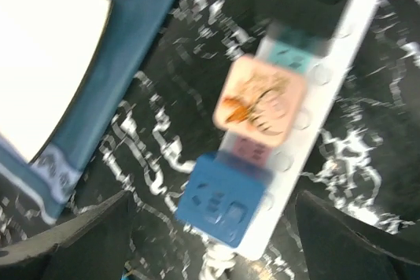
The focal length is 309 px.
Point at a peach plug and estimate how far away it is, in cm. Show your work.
Location: (259, 103)
Opposite edges: (245, 138), (274, 65)
Apparent size = √((274 - 245)² + (138 - 65)²) = 79 px
Actual size ≈ 5.7 cm
Distance = focal length × actual size / apparent size = 309 × 5.7 / 79 = 22.3 cm
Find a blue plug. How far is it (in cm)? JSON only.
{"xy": [222, 200], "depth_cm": 24.1}
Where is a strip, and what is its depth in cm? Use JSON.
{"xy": [319, 102], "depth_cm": 27.0}
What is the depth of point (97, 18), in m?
0.322
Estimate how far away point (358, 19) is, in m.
0.256
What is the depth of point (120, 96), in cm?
34.6
